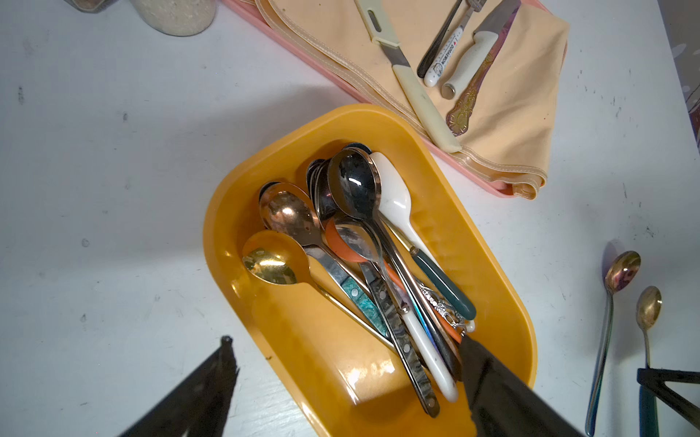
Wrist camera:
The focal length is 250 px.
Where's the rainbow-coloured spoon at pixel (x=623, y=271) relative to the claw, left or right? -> Right
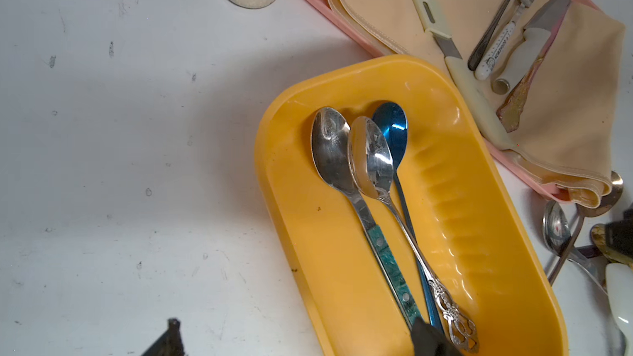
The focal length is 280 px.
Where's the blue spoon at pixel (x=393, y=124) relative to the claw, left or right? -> Right
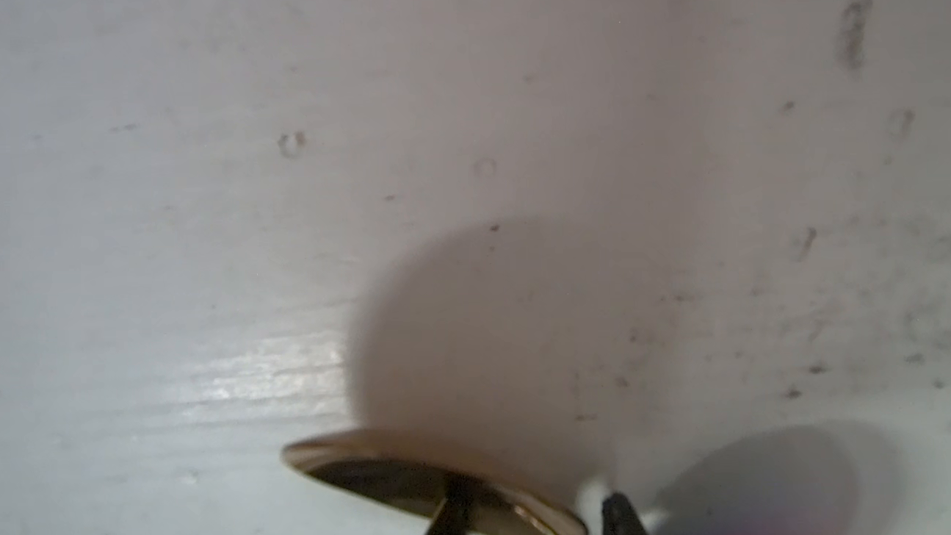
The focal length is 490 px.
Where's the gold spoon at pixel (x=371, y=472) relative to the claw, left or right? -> Left
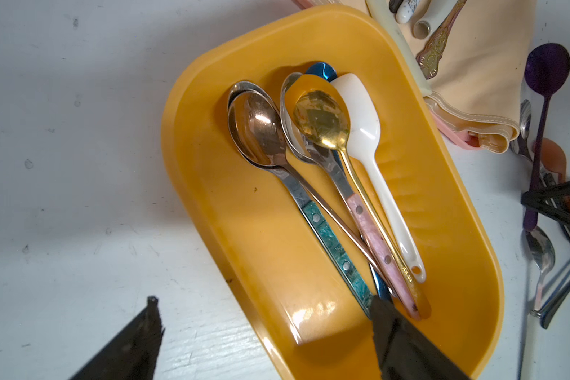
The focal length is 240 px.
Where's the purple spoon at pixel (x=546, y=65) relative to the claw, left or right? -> Right
